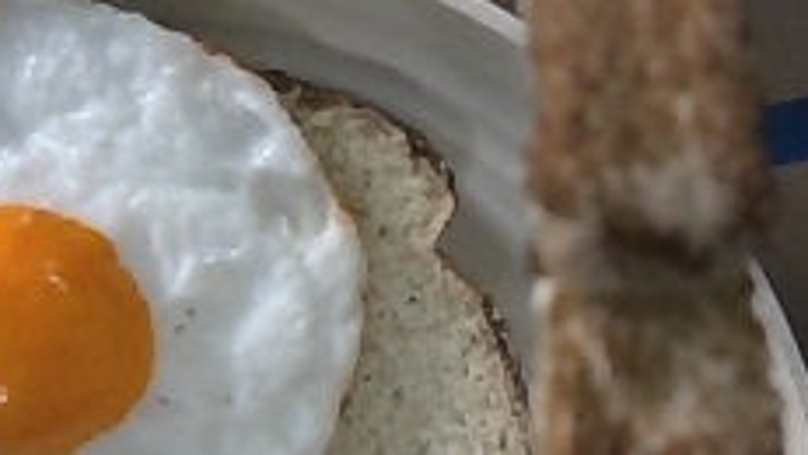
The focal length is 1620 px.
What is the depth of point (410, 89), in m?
0.231
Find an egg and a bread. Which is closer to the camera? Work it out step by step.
Egg: pixel (12, 264), depth: about 20.8 cm
Bread: pixel (648, 173), depth: about 9.7 cm
Depths: 9.7 < 20.8
Closer to the camera: bread
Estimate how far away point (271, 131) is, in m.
0.219
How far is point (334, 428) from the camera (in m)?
0.230
